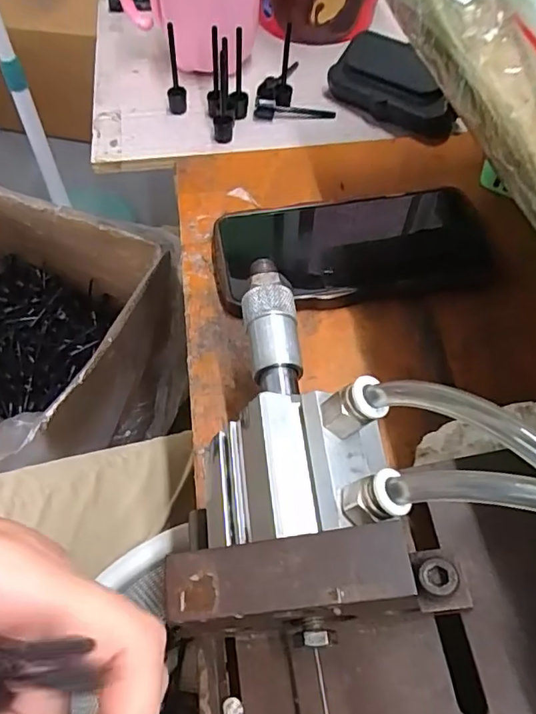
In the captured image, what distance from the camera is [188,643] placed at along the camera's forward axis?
0.460 m

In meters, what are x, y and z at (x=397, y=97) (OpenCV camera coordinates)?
(0.092, -0.188, 0.408)

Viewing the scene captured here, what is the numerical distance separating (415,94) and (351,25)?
0.410 ft

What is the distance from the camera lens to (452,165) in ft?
1.315

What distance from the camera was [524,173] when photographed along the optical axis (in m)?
0.182

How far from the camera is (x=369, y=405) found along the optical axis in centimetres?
16.8

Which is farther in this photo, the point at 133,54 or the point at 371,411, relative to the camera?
the point at 133,54

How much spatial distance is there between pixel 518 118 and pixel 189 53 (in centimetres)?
34.2

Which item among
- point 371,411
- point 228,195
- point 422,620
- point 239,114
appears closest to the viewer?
point 371,411

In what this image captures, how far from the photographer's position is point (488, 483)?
14.4cm

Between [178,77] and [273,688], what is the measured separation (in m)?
0.457

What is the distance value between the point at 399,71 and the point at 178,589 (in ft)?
1.293

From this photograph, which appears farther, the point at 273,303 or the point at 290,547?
the point at 273,303

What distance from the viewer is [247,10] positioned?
41.7cm

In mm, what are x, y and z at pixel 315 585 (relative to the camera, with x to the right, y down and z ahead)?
(12, 63, 141)

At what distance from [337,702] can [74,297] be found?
0.879 m

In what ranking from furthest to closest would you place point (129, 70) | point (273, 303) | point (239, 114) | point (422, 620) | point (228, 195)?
point (129, 70)
point (239, 114)
point (228, 195)
point (273, 303)
point (422, 620)

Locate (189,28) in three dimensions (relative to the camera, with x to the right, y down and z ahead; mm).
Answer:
(-66, -260, 430)

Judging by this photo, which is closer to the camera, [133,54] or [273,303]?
[273,303]

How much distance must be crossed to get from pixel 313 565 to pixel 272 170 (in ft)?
1.040

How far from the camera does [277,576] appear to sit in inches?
5.67

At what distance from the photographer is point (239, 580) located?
146 mm

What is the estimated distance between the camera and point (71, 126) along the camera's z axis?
1483 millimetres
